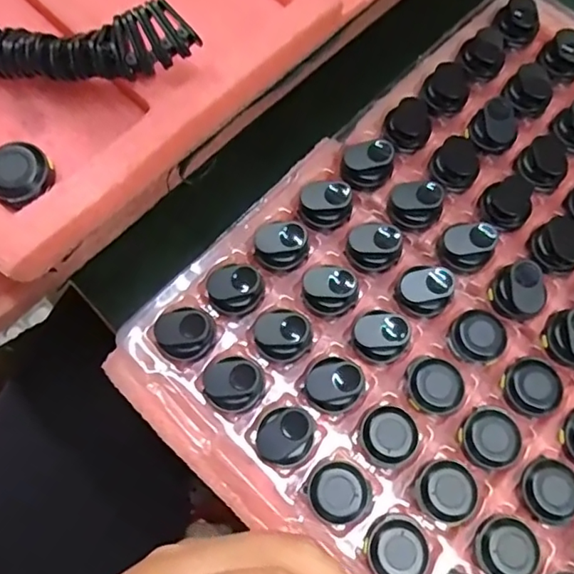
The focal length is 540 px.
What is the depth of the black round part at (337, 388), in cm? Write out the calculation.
Endpoints: (304, 384), (364, 384)
True size ≈ 3.1 cm
Size in the image = 364 − 304 = 60 px
Distance from the camera = focal length × true size ÷ size in the image = 540 × 3.1 ÷ 60 = 27.9 cm
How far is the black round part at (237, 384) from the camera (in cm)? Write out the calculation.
Endpoints: (203, 384), (264, 384)
True size ≈ 3.1 cm
Size in the image = 264 − 203 = 61 px
Distance from the camera = focal length × true size ÷ size in the image = 540 × 3.1 ÷ 61 = 27.4 cm
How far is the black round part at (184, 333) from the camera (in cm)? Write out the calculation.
Endpoints: (153, 333), (215, 333)
True size ≈ 3.2 cm
Size in the image = 215 − 153 = 62 px
Distance from the camera = focal length × true size ÷ size in the image = 540 × 3.2 ÷ 62 = 27.9 cm
